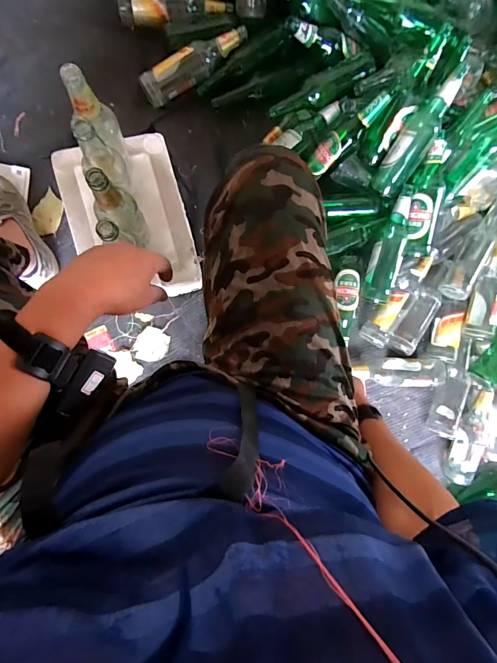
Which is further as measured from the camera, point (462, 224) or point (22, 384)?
point (462, 224)

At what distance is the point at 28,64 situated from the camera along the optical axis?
769 mm

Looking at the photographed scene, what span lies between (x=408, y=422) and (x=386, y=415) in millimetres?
63

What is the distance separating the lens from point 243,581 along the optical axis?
18.0 centimetres

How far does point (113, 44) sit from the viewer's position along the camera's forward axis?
2.770ft

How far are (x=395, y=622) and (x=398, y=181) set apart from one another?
0.830 meters

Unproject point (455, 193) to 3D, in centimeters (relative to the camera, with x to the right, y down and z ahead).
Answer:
(48.6, -32.4, 84.2)

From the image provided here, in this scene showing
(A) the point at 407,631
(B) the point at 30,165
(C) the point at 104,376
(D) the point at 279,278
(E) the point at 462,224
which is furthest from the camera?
(E) the point at 462,224

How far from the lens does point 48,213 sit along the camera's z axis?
82.3 cm

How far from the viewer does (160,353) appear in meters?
0.852

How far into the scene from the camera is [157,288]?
45.0cm

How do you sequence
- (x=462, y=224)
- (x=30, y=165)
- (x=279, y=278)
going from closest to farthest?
(x=279, y=278) → (x=30, y=165) → (x=462, y=224)

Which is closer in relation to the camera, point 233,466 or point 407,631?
point 407,631

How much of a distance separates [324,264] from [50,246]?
2.274 ft

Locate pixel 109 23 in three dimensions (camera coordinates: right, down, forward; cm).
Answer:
(-32.6, -71.9, 83.7)

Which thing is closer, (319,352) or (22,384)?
(22,384)

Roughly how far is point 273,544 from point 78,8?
1.132 metres

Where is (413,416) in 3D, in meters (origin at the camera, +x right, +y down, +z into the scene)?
(0.430, 0.222, 0.933)

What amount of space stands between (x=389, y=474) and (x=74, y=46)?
1.061 m

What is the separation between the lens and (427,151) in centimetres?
76.4

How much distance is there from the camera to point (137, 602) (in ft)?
0.663

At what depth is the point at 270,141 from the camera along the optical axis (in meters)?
0.842

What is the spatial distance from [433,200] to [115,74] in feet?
2.602
